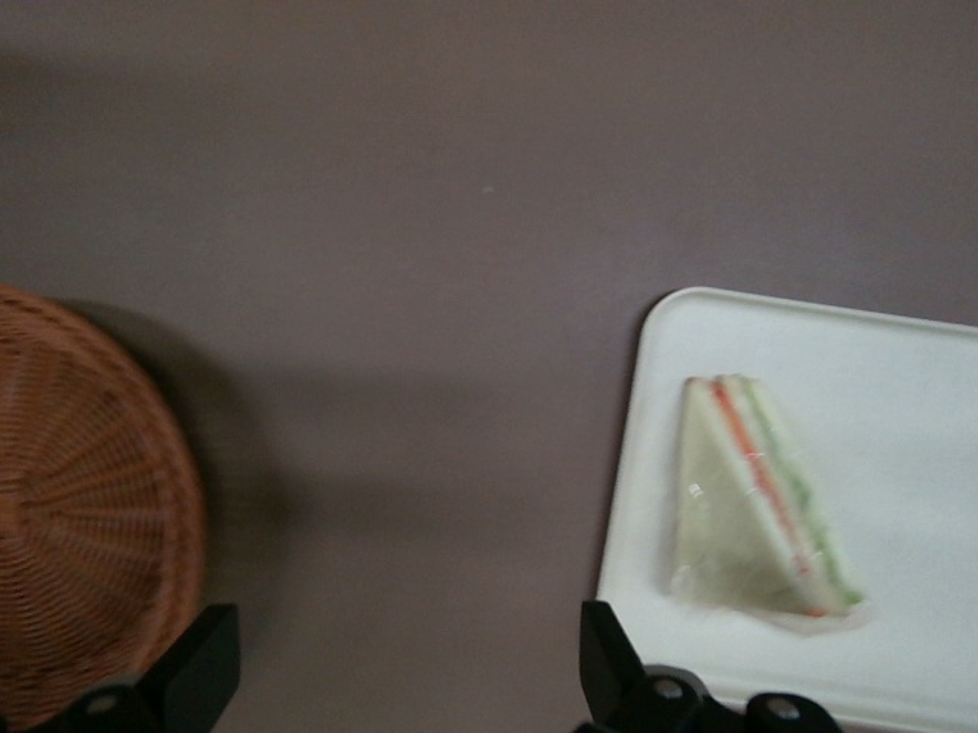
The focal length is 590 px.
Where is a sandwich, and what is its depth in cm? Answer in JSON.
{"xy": [755, 503], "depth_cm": 38.5}
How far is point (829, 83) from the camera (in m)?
0.372
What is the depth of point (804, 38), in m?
0.371
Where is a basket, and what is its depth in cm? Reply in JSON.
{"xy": [84, 503], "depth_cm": 37.2}
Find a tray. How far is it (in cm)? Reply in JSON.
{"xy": [902, 367], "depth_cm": 38.1}
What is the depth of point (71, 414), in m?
0.369
